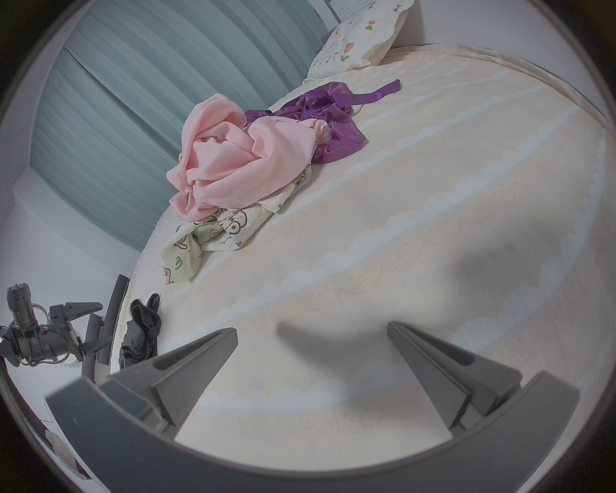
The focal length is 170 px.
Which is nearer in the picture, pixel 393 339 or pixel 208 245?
pixel 393 339

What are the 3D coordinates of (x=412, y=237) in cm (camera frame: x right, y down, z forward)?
(6.4, -0.6, 9.2)

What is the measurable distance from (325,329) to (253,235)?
129 mm

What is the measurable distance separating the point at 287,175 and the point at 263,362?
0.16 metres

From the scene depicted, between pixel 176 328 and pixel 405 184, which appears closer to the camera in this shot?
pixel 405 184

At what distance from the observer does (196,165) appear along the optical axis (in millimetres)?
147

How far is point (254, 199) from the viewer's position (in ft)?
0.53

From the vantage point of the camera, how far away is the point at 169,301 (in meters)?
0.24

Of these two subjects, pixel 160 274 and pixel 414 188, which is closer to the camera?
pixel 414 188

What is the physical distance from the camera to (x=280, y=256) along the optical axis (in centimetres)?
14.3

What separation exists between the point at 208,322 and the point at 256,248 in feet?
0.32

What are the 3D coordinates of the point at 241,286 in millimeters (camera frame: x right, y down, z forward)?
(-63, 38, 151)

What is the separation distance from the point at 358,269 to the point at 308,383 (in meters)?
0.08

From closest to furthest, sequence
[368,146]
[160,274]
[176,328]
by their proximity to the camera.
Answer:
[368,146], [176,328], [160,274]

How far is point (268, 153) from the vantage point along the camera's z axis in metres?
0.14

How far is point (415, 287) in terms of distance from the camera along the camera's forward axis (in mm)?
78

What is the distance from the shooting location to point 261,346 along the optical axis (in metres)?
0.11

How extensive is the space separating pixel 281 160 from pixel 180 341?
254mm

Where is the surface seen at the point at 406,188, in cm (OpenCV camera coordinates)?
(7.4, -4.4, 10.9)

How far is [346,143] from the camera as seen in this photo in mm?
160

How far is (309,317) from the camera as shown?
0.337ft

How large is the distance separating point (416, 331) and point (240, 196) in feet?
0.57

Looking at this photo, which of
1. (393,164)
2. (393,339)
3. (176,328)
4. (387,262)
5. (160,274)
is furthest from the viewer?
(160,274)
